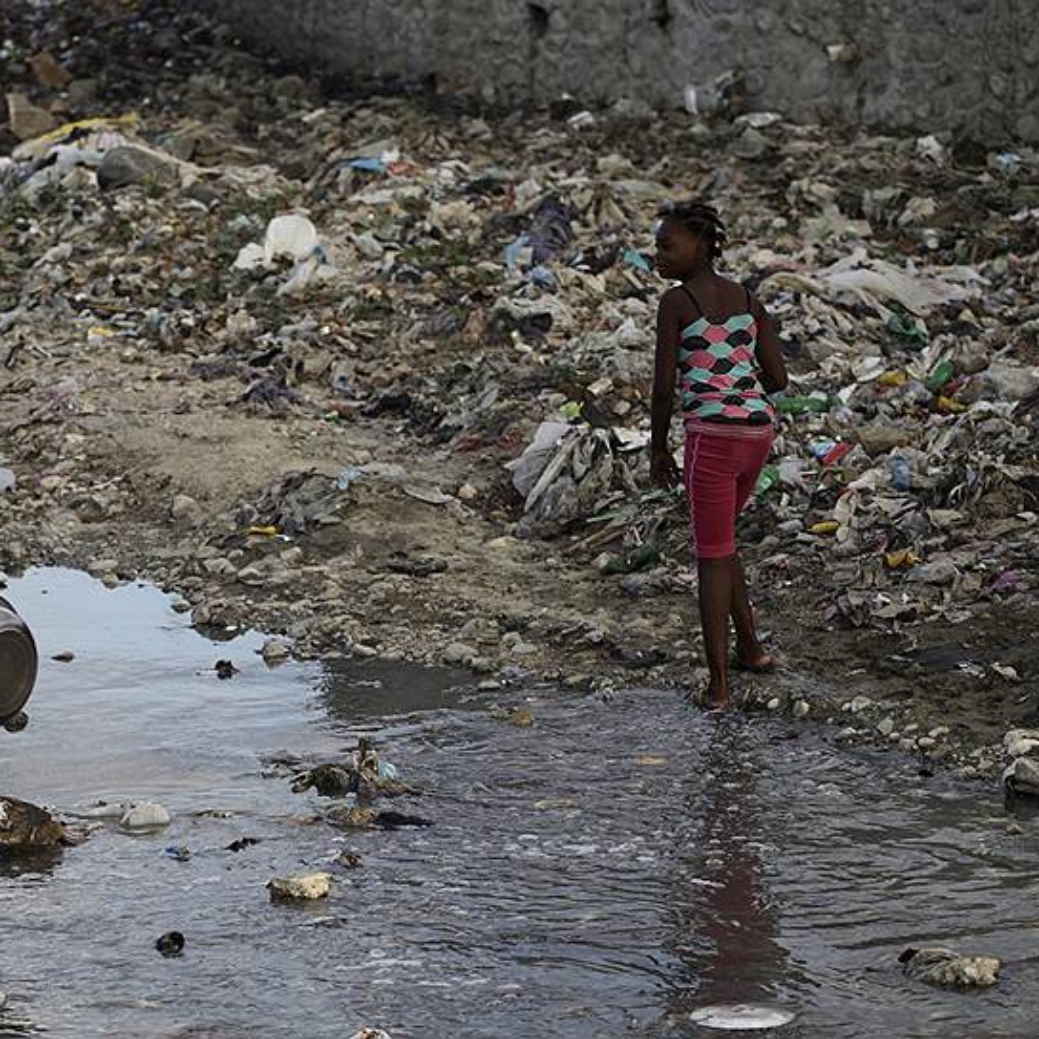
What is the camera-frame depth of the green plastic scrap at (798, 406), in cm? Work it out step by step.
Edge pixels: (774, 405), (830, 403)
Real size across the view ~ 20.0 cm
Size in the image = sqrt((830 - 774)**2 + (405 - 403)**2) = 56 px
Focal length ~ 4270 px
Distance from the camera = focal length * real size / size in the image = 4270 * 20.0 / 56 = 1525.0 cm
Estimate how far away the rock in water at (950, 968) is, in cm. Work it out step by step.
Edge pixels: (898, 960), (1000, 978)
Real size across the view ~ 18.6 cm
Size in the image = sqrt((1000 - 898)**2 + (978 - 960)**2) = 104 px
Distance from the camera = focal length * real size / size in the image = 4270 * 18.6 / 104 = 763.7 cm
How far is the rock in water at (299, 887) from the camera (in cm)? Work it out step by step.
Edge pixels: (267, 891), (333, 882)
Real size across the view ~ 13.6 cm
Size in the image = sqrt((333 - 267)**2 + (891 - 882)**2) = 67 px
Distance from the camera = focal length * real size / size in the image = 4270 * 13.6 / 67 = 866.7 cm
